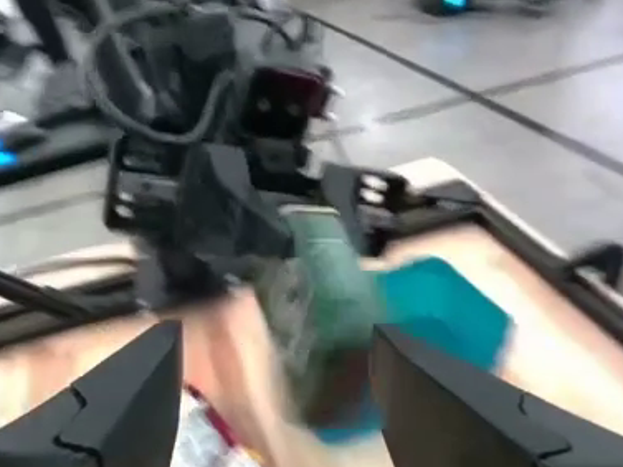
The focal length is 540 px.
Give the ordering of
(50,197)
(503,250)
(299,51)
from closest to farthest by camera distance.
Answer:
(299,51) → (503,250) → (50,197)

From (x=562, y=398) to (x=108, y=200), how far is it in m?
0.397

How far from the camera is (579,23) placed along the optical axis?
13.934 feet

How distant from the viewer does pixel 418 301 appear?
54.1cm

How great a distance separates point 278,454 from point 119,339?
0.243 meters

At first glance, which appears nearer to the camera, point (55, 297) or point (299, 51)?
point (299, 51)

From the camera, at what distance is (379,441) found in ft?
1.466

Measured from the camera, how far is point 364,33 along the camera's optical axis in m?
4.854

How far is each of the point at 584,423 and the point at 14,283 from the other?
606 millimetres

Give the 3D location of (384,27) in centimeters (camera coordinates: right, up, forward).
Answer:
(62.5, 183.8, 500.0)

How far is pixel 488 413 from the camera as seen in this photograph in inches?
2.84

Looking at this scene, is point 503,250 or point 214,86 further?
point 503,250

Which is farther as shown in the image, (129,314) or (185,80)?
(129,314)

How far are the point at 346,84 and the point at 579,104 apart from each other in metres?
1.435

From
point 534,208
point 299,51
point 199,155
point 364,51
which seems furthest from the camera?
point 364,51

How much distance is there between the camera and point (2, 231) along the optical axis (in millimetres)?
2536

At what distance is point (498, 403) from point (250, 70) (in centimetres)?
26.8

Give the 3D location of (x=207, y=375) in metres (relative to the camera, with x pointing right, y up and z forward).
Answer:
(-0.104, -0.142, 0.523)

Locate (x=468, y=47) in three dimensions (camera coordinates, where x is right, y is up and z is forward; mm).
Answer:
(1128, 1365, 4198)

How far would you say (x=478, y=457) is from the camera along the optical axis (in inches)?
2.81

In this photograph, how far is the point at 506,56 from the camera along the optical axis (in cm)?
389.9

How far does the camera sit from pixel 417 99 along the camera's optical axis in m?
3.468

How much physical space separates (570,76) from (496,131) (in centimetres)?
83.3
